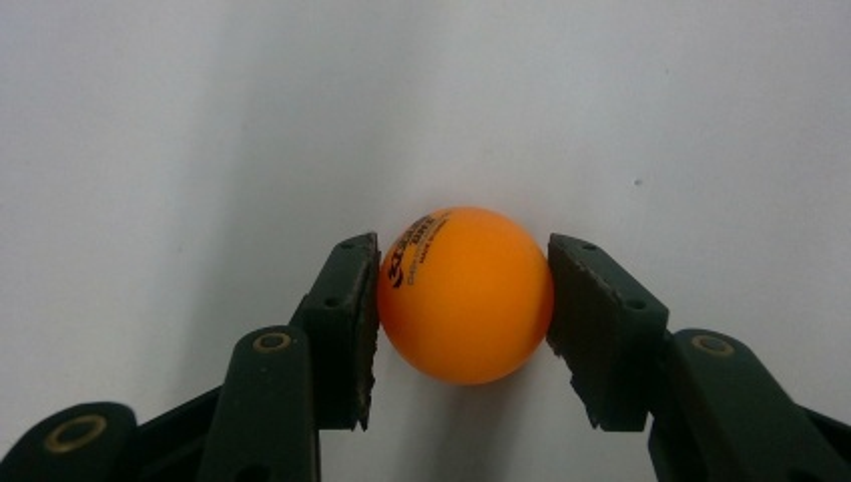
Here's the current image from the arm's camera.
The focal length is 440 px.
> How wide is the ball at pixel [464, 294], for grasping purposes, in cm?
About 3.3 centimetres across.
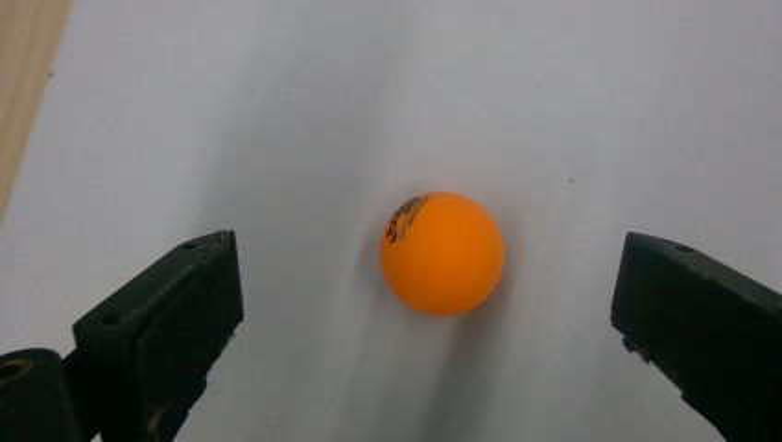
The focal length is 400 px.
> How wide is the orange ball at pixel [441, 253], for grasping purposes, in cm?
About 3.9 centimetres across.
